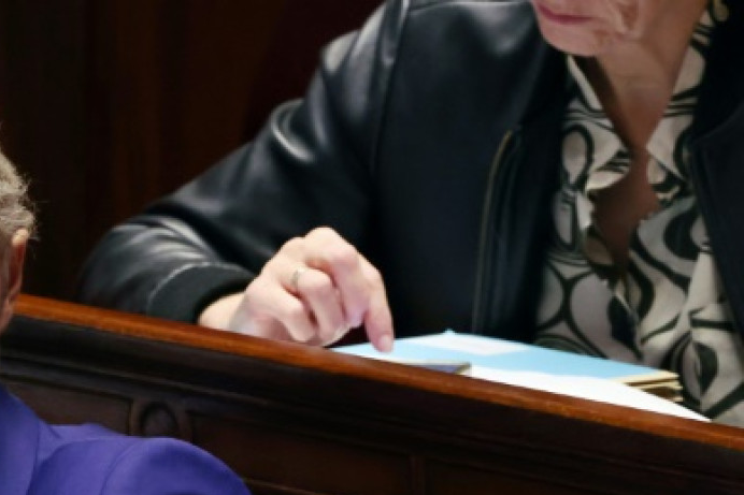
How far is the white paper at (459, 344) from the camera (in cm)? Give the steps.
Edges: (395, 341), (527, 345)
Actual span: about 7.7 cm
Span in pixels = sqrt((527 - 395)^2 + (345 - 341)^2) = 132 px
Focal length: about 16170 px
Depth = focal length * actual span / span in pixels = 16170 * 7.7 / 132 = 943.2 cm
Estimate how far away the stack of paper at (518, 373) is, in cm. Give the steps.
Edges: (338, 347), (704, 417)
Actual span: about 21.7 cm
Span in pixels = sqrt((704 - 338)^2 + (417 - 347)^2) = 373 px
Depth = focal length * actual span / span in pixels = 16170 * 21.7 / 373 = 940.7 cm
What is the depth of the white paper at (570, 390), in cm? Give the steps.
Edges: (465, 372), (702, 416)
Actual span: about 13.8 cm
Span in pixels = sqrt((702 - 465)^2 + (416 - 372)^2) = 241 px
Depth = focal length * actual span / span in pixels = 16170 * 13.8 / 241 = 925.9 cm
